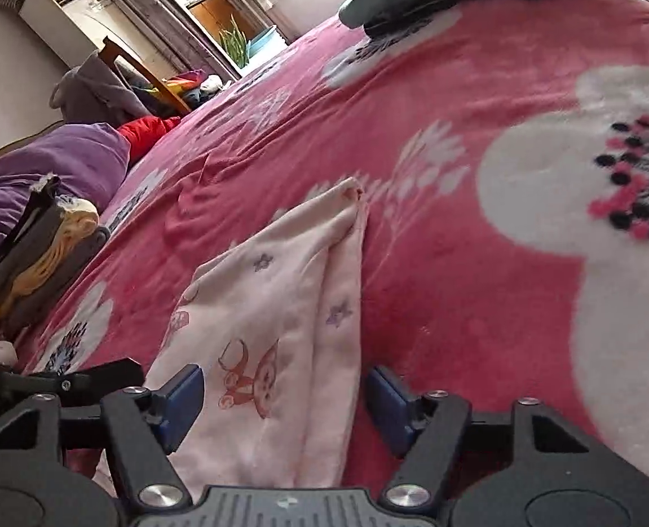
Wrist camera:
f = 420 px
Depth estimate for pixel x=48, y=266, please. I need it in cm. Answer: Around 61.7 cm.
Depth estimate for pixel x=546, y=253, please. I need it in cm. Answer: Around 13.9 cm.
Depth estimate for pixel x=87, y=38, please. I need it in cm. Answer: Around 171.3 cm.
